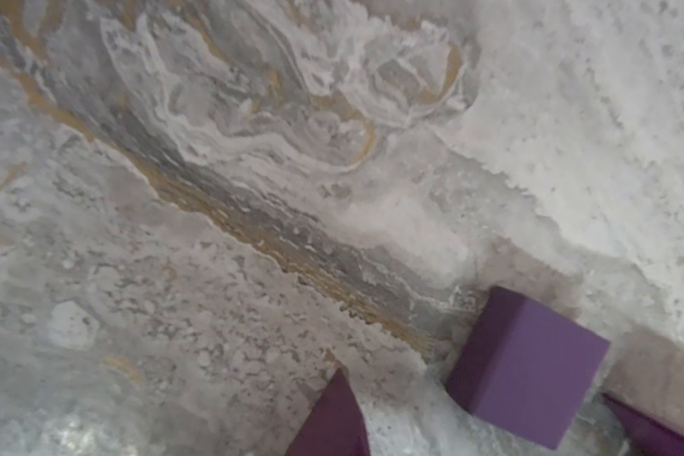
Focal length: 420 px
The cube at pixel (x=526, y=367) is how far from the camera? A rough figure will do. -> Roughly 10 cm.
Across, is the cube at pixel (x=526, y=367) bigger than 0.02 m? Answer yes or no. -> Yes.
